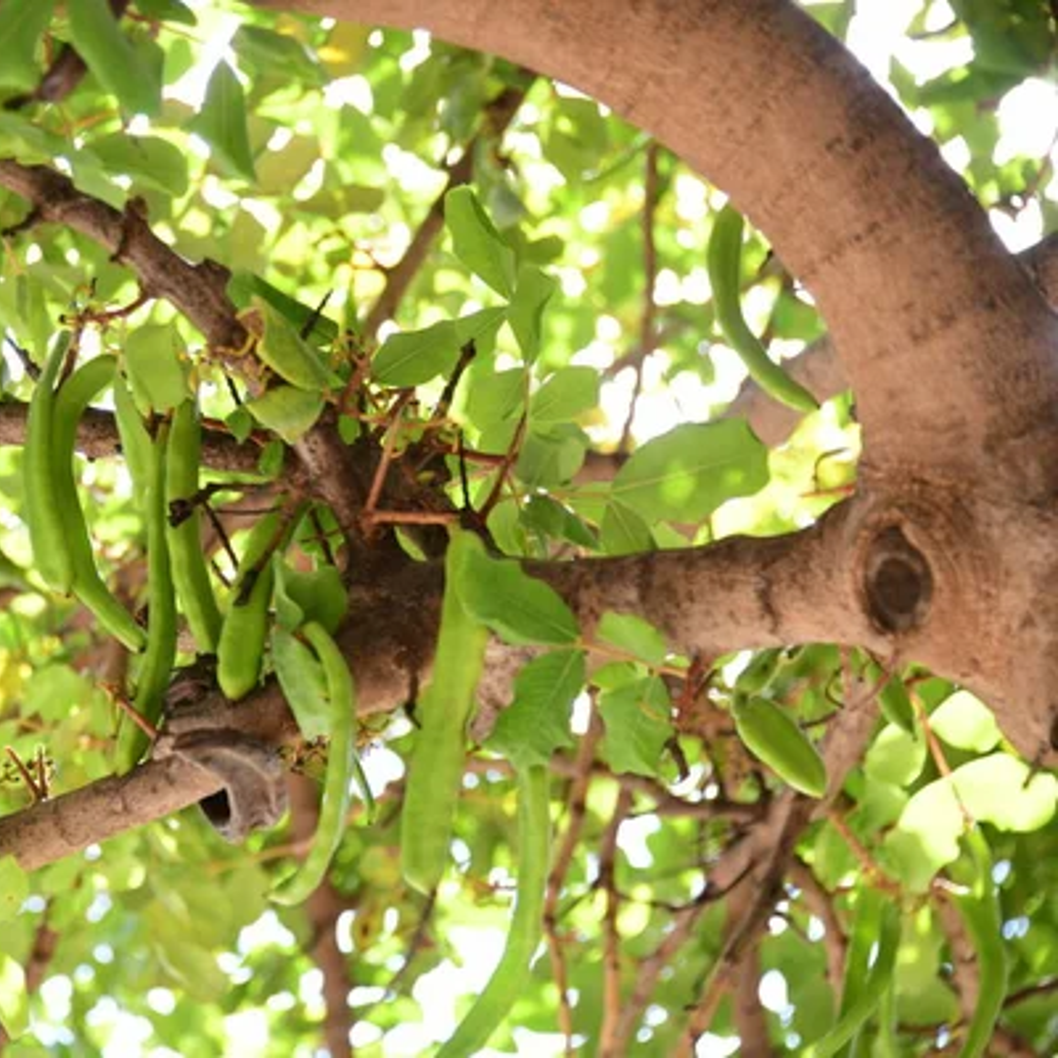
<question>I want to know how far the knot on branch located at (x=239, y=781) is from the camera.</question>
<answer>1065 mm</answer>
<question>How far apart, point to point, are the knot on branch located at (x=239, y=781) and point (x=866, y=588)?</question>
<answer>251 mm</answer>
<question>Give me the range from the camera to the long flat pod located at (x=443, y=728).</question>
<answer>1062 mm</answer>
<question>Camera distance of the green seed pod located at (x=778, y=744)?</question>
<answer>1103 mm</answer>
